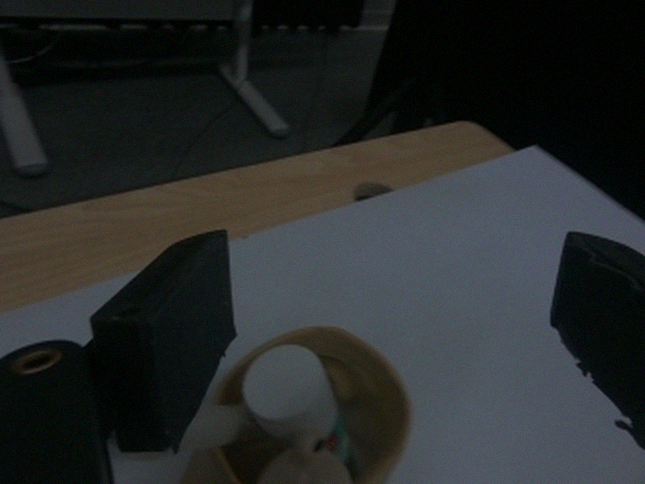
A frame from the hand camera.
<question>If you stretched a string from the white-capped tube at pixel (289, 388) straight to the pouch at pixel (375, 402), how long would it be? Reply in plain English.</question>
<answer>distance from the white-capped tube at pixel (289, 388) to the pouch at pixel (375, 402) is roughly 6.4 centimetres</answer>
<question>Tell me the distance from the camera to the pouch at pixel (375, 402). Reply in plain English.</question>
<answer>The distance from the camera to the pouch at pixel (375, 402) is 18.4 centimetres.</answer>
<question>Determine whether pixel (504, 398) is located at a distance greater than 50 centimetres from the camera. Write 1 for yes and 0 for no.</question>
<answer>0</answer>
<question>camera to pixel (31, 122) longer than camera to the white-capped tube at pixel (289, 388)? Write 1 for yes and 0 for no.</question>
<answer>1</answer>
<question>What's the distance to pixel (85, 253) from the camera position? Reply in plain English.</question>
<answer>Relative to the camera, pixel (85, 253) sits at a depth of 30.8 centimetres.</answer>
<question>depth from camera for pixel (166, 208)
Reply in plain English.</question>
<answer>From the viewpoint of this photo, pixel (166, 208) is 35.3 centimetres away.</answer>
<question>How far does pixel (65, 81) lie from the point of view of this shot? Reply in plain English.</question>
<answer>The estimated depth of pixel (65, 81) from the camera is 152.3 centimetres.</answer>
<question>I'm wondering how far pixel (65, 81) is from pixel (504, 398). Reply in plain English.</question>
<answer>distance from pixel (504, 398) to pixel (65, 81) is roughly 171.2 centimetres</answer>
